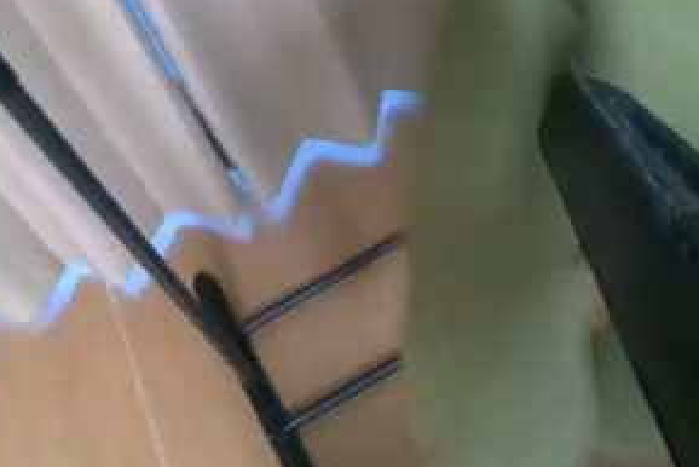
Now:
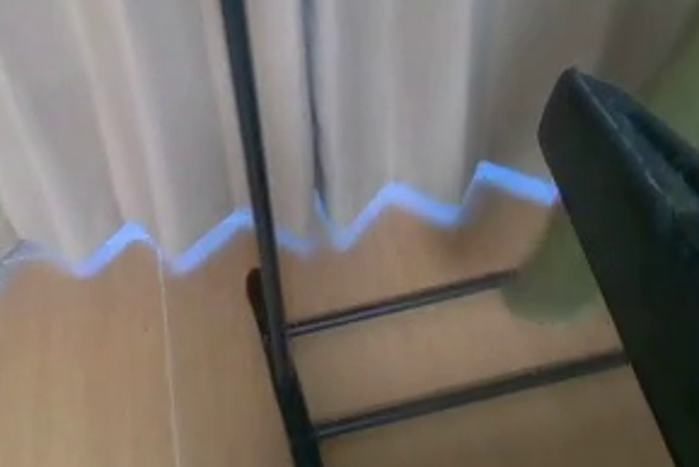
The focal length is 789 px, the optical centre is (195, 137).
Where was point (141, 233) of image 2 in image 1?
[85, 269]
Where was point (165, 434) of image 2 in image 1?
[154, 460]
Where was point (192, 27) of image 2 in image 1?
[46, 76]
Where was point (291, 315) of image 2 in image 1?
[247, 307]
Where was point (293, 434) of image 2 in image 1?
[271, 429]
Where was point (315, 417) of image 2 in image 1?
[289, 406]
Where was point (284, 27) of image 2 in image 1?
[132, 53]
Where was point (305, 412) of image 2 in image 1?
[278, 403]
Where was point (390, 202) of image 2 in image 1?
[311, 158]
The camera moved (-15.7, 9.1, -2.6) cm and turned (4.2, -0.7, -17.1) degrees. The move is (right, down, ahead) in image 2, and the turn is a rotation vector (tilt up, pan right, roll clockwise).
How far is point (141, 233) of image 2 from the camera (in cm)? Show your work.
Same point in image 1: (85, 269)
Lens distortion: small
Without the rotation = (85, 269) rotated by (-4.2, 0.7, 17.1) degrees = (50, 291)
Parallax in x = 50 - 141 = -91 px
Pixels from centre = 50 - 195 = -145 px
Depth = (focal length * move right - pixels from centre * move ahead) / parallax = (789 * (-15.7) - (-145) * (-2.6)) / (-91) = (-12387.3 - 377) / (-91) = -12764.3 / (-91) = 140.3 cm
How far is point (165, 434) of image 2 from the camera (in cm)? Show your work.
Same point in image 1: (154, 460)
Lens distortion: small
Without the rotation = (154, 460) rotated by (-4.2, 0.7, 17.1) degrees = (58, 502)
Parallax in x = 58 - 165 = -107 px
Pixels from centre = 58 - 195 = -137 px
Depth = (focal length * move right - pixels from centre * move ahead) / parallax = (789 * (-15.7) - (-137) * (-2.6)) / (-107) = (-12387.3 - 356.2) / (-107) = -12743.5 / (-107) = 119.1 cm
